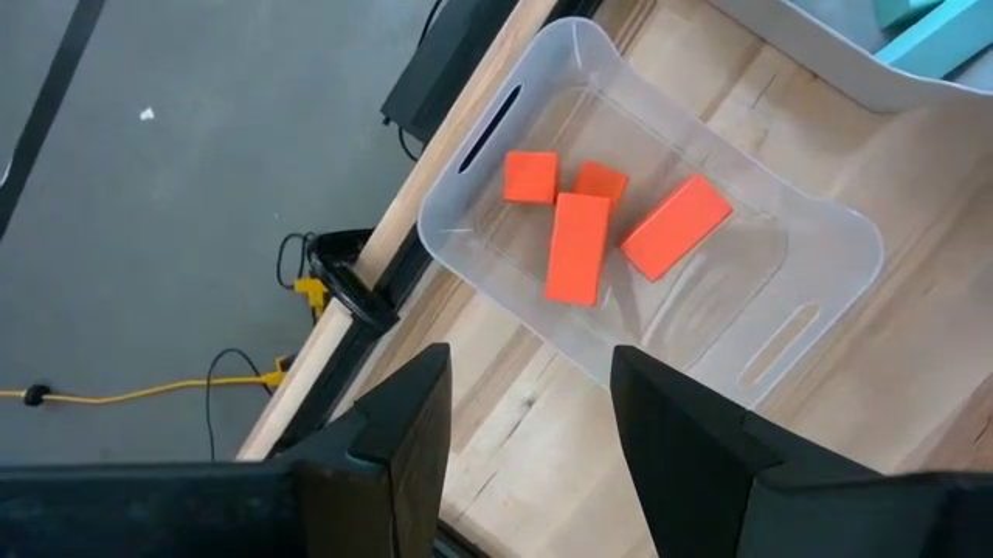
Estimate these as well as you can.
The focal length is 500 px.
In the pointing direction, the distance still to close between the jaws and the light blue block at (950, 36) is 17.9 cm.
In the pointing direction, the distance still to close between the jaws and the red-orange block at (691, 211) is 18.3 cm.
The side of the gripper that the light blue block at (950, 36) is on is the right.
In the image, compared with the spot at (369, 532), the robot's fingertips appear higher.
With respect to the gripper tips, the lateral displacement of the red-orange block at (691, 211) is 9.7 cm right.
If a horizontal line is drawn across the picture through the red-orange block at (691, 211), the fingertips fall below it.
